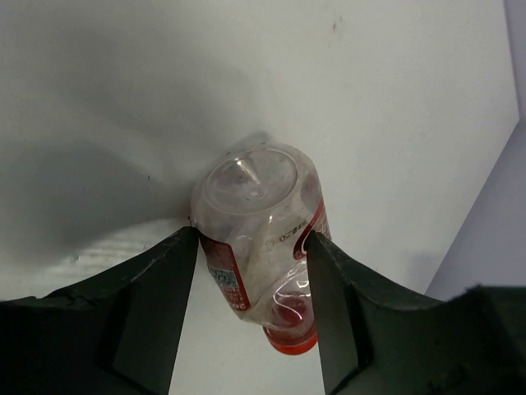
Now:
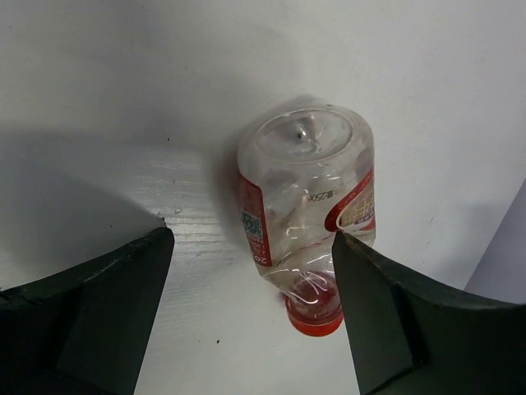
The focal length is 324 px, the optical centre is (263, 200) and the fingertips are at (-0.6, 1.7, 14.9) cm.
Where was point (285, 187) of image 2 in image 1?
[249, 234]
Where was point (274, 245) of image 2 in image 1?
[251, 289]
